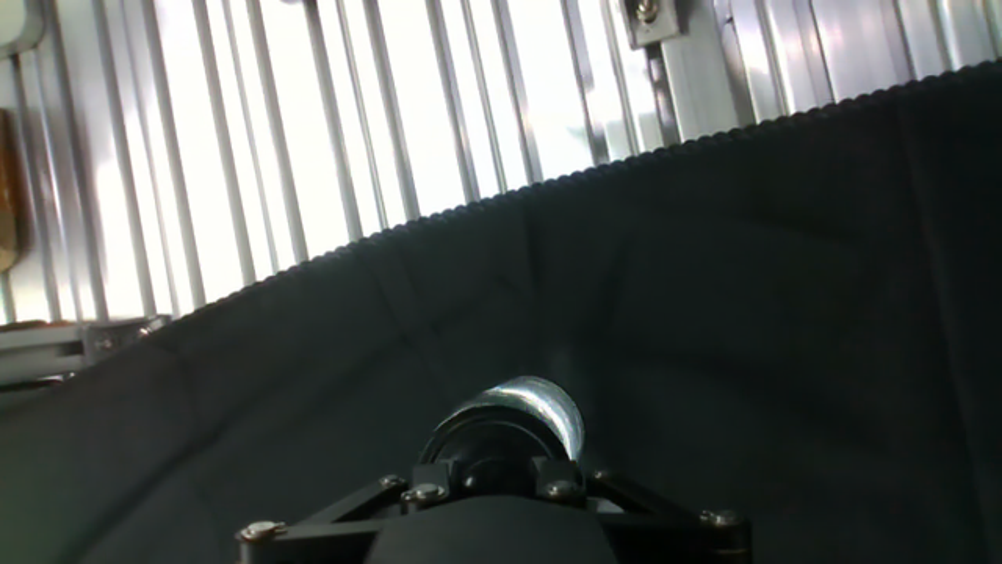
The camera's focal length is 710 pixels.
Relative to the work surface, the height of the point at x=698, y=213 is 0.0cm.
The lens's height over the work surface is 40.5cm.
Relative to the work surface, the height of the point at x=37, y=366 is 6.2cm.
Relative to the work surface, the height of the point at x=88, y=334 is 3.5cm.
